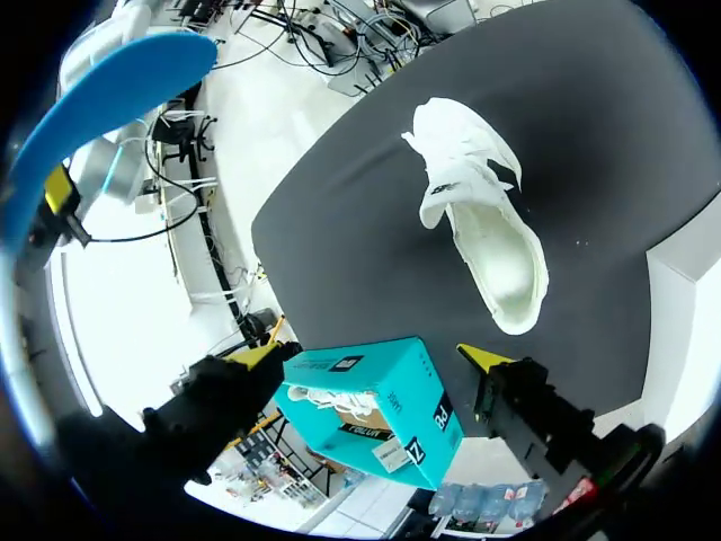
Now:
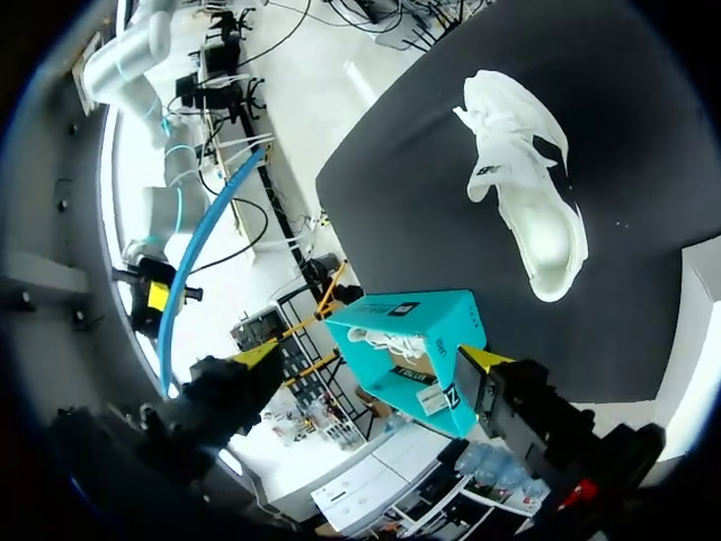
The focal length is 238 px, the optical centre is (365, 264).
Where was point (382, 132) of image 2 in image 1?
[322, 171]
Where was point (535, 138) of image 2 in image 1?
[489, 161]
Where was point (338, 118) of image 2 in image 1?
[280, 167]
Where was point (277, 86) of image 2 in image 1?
[228, 128]
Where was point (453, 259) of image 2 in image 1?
[398, 306]
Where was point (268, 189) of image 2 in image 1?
[208, 237]
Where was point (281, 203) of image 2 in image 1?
[219, 253]
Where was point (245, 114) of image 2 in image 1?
[193, 154]
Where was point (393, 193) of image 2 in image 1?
[331, 237]
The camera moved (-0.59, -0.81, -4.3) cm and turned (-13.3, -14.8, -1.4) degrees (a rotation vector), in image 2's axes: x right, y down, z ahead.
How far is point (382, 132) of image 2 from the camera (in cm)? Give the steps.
Same point in image 1: (322, 171)
Lens distortion: too large to triangulate
Depth ≈ 41.8 cm
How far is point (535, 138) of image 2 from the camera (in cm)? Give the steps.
Same point in image 1: (489, 161)
Lens distortion: too large to triangulate
Depth ≈ 18.3 cm
